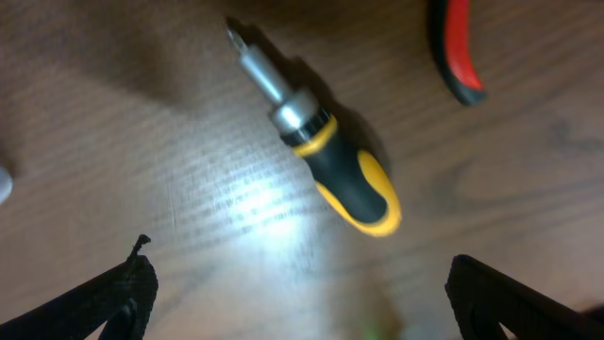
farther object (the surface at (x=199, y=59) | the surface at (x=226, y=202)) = the surface at (x=226, y=202)
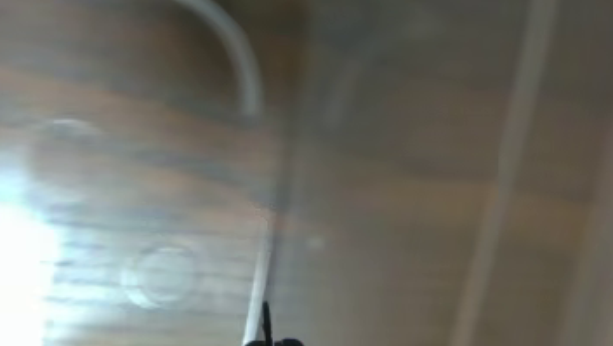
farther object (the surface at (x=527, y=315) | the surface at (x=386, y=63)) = the surface at (x=527, y=315)
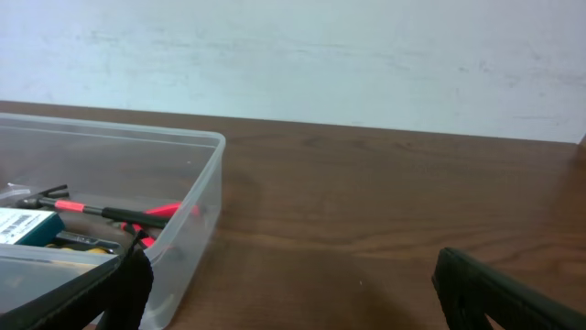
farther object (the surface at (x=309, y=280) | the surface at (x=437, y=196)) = the surface at (x=437, y=196)
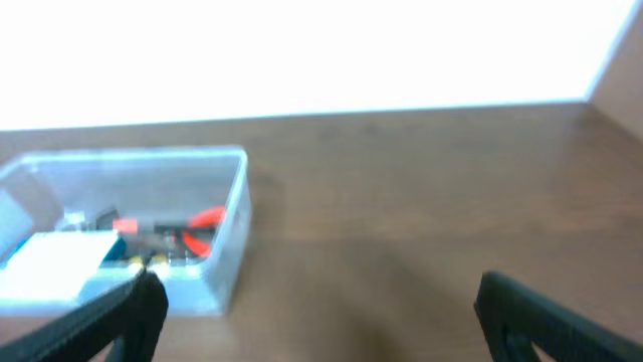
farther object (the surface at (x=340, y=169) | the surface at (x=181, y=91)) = the surface at (x=181, y=91)
